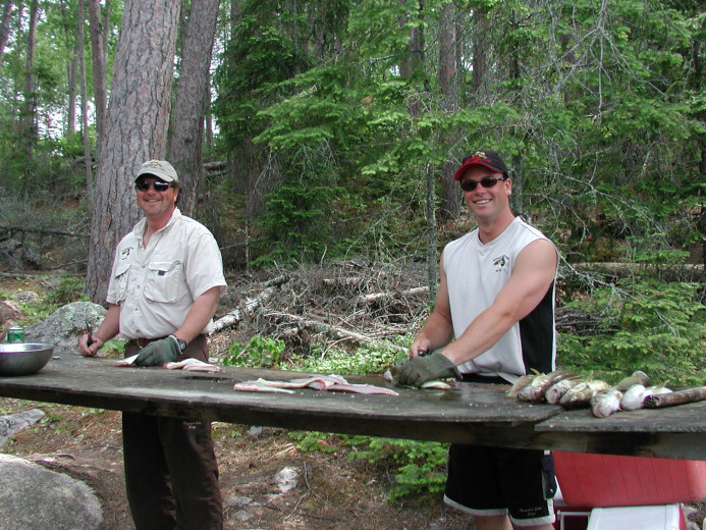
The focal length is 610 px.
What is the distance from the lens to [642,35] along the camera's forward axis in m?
7.07

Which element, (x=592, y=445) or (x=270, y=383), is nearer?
(x=592, y=445)

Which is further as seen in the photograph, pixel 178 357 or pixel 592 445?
pixel 178 357

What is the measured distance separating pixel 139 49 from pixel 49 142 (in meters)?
17.8

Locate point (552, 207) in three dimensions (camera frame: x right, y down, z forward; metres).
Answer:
(1.95, -0.56, 5.96)

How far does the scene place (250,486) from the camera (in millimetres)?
4621

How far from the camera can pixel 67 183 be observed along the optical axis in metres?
21.2

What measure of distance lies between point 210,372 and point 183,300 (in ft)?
2.03

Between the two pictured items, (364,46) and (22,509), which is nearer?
(22,509)

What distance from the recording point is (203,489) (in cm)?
326

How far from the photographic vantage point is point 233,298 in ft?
29.1

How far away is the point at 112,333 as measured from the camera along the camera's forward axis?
13.4 ft

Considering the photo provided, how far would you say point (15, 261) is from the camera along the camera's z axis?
43.7ft

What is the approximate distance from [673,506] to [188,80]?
10.2m

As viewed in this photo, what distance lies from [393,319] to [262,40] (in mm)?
5128

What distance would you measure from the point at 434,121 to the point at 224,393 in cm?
406

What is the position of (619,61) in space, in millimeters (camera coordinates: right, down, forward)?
(2551, -1942, 5813)

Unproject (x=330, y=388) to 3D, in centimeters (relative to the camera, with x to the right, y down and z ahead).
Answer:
(-10, 53, 263)

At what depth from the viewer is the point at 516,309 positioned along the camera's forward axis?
8.44 feet

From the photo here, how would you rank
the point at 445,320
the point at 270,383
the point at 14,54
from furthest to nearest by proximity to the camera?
the point at 14,54 → the point at 445,320 → the point at 270,383

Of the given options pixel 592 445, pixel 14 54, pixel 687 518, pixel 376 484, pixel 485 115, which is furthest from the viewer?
pixel 14 54

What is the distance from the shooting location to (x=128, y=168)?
7459 mm

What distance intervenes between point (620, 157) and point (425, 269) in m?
2.90
